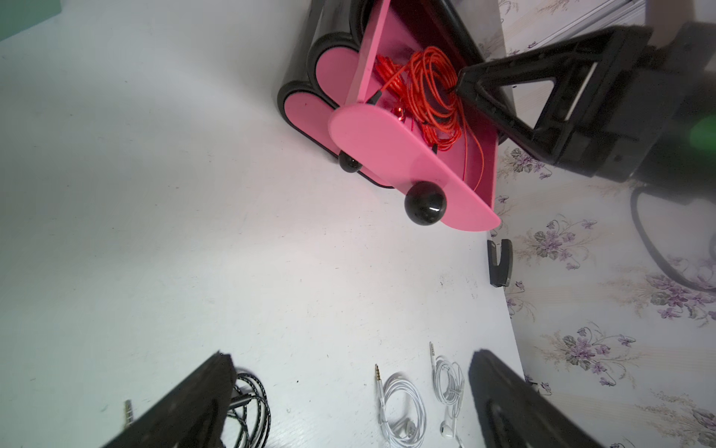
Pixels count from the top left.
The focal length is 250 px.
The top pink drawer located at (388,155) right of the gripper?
Yes.
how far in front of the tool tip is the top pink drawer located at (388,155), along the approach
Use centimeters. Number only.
11
